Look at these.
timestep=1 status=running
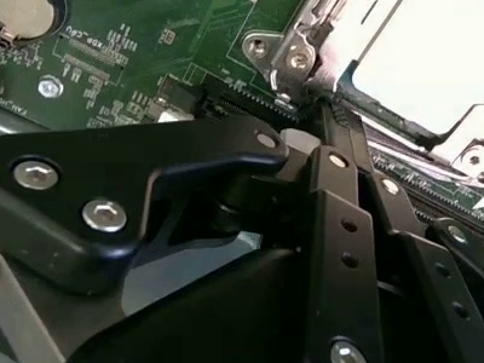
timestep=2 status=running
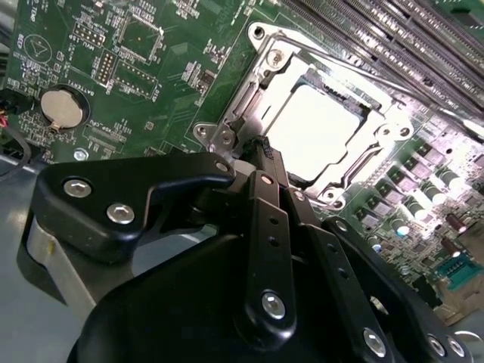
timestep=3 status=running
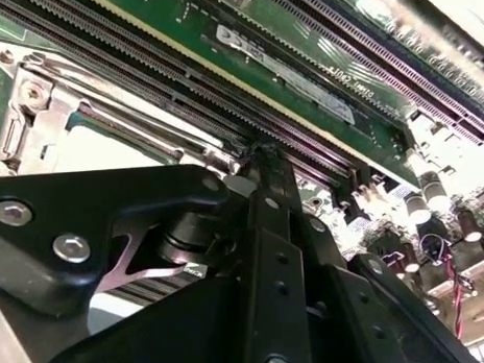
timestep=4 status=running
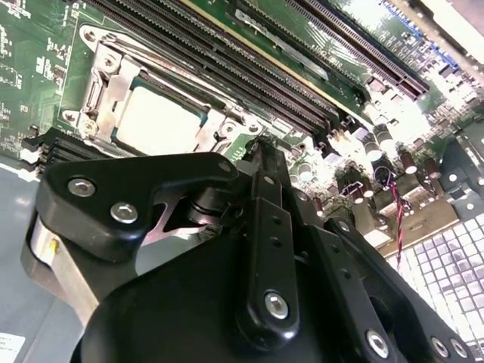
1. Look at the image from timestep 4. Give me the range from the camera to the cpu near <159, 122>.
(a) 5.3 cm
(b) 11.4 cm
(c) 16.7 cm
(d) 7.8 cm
(c) 16.7 cm
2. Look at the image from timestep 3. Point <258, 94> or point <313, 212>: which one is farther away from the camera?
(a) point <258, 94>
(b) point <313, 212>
(b) point <313, 212>
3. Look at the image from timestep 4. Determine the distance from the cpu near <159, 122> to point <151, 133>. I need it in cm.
1.0 cm
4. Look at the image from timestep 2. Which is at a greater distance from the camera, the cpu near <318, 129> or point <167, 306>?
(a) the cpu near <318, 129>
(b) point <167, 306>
(a) the cpu near <318, 129>
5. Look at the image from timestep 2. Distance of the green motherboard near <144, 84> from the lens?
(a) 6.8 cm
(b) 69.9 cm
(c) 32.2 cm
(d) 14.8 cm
(d) 14.8 cm
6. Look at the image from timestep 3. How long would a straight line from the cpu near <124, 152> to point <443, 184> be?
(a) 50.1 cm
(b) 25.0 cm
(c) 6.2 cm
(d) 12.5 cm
(d) 12.5 cm
